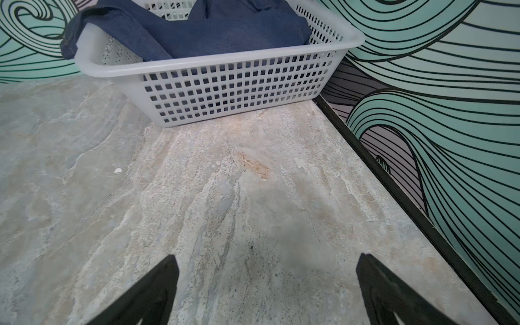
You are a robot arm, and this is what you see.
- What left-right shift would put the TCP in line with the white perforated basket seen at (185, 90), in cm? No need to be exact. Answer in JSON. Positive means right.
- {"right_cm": -10}
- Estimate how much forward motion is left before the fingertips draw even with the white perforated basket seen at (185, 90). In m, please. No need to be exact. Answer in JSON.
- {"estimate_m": 0.17}
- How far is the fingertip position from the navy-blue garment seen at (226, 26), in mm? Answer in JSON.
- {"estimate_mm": 277}
